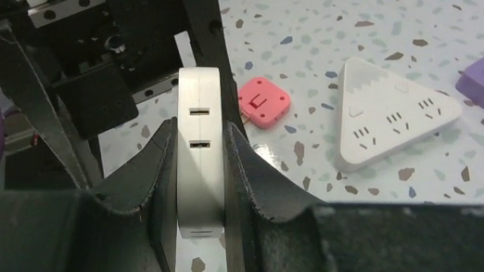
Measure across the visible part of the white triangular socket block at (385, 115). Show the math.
Physical span ≈ 12.3 cm
Edge pixels: (339, 114), (455, 119)
Apparent span = √((455 − 339)² + (119 − 114)²) = 116 px
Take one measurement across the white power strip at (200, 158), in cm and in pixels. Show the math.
Physical span ≈ 6.2 cm
Edge pixels: (200, 68), (200, 238)
Apparent span = 238 − 68 = 170 px
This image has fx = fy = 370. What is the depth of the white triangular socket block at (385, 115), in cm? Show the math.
Depth = focal length × physical span ÷ apparent span = 370 × 12.3 ÷ 116 = 39.2 cm
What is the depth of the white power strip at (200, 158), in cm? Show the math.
Depth = focal length × physical span ÷ apparent span = 370 × 6.2 ÷ 170 = 13.5 cm
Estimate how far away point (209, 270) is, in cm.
36.6
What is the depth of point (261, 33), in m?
0.56
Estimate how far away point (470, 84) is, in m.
0.42
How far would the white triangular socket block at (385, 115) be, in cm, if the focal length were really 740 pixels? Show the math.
Depth = focal length × physical span ÷ apparent span = 740 × 12.3 ÷ 116 = 78.5 cm
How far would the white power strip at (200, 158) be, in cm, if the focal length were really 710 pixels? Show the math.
Depth = focal length × physical span ÷ apparent span = 710 × 6.2 ÷ 170 = 25.9 cm
